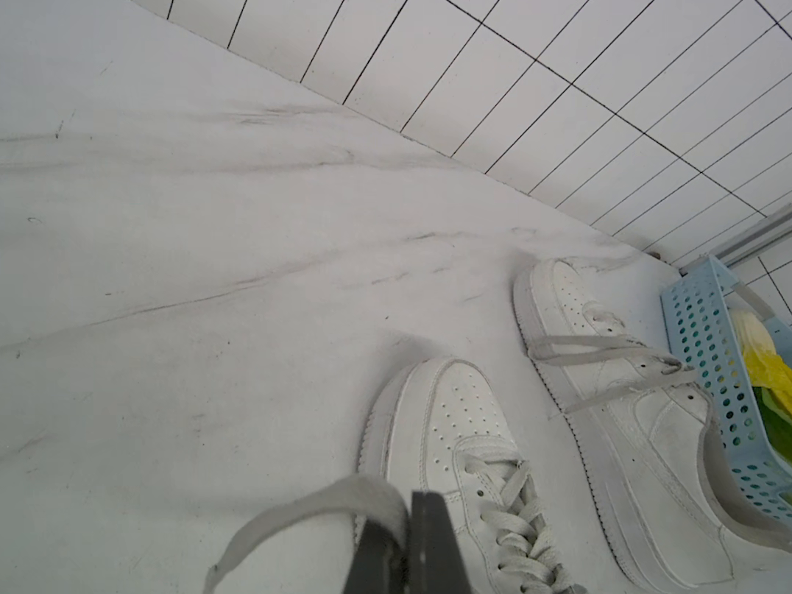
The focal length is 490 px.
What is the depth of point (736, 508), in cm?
35.5
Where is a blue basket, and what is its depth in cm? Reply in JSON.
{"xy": [693, 301], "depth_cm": 62.5}
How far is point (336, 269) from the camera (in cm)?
39.2
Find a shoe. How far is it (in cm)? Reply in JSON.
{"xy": [688, 534], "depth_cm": 33.9}
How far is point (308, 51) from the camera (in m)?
0.46
